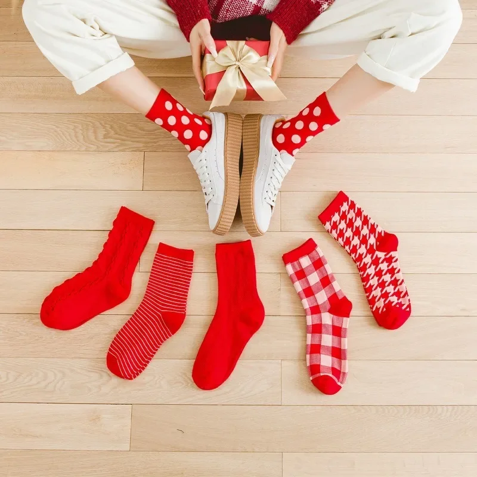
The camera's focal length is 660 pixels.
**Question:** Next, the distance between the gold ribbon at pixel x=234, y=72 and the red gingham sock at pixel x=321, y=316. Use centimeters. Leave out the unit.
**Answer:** 53

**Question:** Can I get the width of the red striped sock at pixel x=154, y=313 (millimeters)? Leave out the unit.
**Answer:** 94

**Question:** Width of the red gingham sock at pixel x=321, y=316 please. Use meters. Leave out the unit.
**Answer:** 0.09

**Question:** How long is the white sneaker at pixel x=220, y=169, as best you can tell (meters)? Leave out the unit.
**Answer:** 0.25

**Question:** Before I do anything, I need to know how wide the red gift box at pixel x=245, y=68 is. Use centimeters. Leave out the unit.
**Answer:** 12

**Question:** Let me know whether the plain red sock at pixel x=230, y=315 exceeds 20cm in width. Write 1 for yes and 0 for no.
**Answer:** 0

